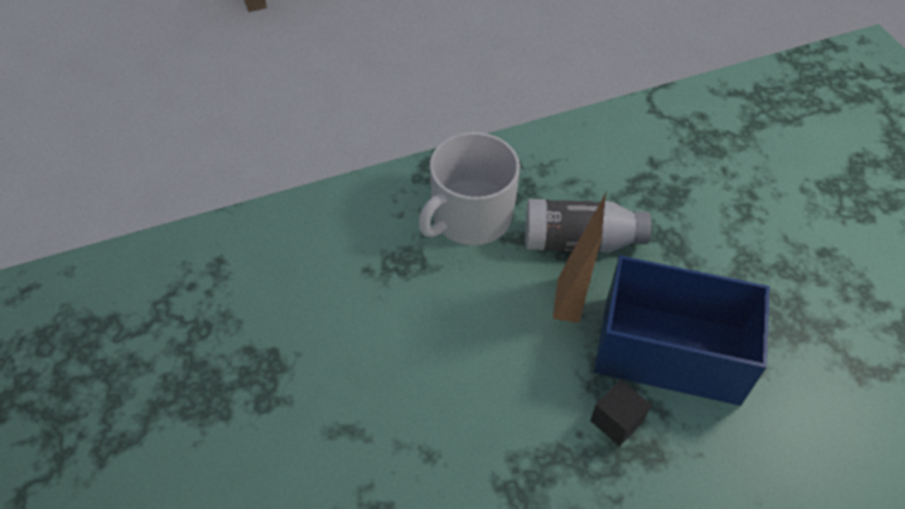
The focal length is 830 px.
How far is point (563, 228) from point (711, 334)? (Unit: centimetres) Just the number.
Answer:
15.6
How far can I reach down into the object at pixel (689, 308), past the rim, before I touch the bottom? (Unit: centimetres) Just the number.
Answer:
6.4
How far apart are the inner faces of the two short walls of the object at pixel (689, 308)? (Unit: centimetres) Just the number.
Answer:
11.6
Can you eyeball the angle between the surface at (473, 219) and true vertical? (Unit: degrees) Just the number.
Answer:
1
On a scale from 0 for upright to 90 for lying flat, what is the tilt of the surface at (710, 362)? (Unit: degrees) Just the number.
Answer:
1
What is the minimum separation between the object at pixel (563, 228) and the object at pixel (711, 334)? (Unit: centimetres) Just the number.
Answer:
4.0
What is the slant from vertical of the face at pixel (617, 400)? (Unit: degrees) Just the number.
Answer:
90
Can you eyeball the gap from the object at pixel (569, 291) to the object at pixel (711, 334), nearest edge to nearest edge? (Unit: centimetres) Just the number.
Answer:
1.9
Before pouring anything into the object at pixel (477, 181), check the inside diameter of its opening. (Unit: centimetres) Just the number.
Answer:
7.5
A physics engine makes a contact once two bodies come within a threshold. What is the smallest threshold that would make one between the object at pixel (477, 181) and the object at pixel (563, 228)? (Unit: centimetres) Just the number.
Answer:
1.1
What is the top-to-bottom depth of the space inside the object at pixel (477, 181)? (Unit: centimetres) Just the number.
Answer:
6.1
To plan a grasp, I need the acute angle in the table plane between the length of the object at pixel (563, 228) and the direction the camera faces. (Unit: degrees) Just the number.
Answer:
89
